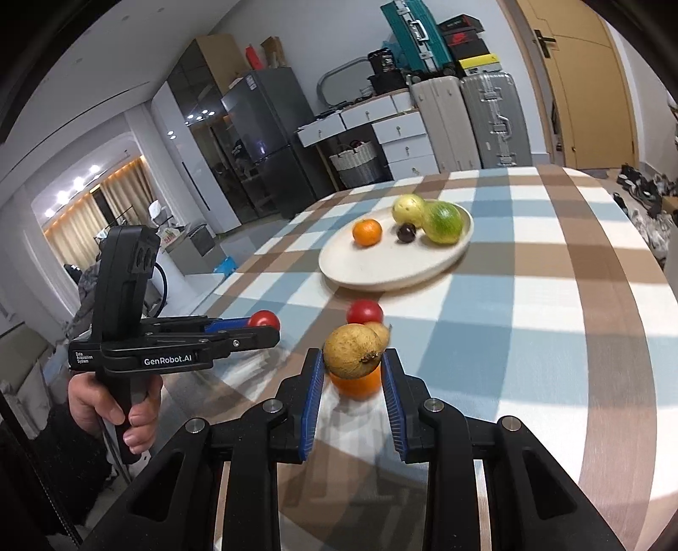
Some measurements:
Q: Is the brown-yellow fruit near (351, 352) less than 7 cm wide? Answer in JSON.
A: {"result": true}
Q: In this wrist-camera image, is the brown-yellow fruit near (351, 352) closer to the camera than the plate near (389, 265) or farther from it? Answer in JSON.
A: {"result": "closer"}
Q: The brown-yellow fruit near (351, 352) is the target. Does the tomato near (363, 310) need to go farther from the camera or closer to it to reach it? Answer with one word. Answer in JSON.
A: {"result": "closer"}
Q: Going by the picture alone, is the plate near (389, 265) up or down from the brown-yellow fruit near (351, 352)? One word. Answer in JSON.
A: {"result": "up"}
